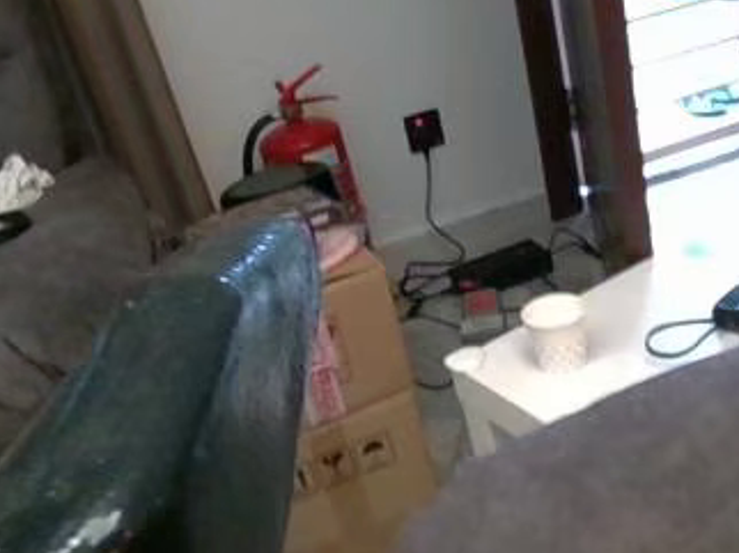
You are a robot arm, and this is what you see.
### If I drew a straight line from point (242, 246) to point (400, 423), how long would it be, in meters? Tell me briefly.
The direct distance between point (242, 246) and point (400, 423) works out to 1.100 m.

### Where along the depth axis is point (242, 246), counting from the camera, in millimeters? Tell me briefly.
In camera coordinates, point (242, 246) has a depth of 83 mm.

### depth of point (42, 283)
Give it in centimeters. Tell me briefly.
In this image, the depth of point (42, 283) is roughly 87.1 cm.

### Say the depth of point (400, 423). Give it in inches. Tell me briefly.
The depth of point (400, 423) is 45.9 in.

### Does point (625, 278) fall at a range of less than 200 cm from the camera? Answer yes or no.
Yes.

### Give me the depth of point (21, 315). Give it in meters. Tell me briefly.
Point (21, 315) has a depth from the camera of 0.838 m.

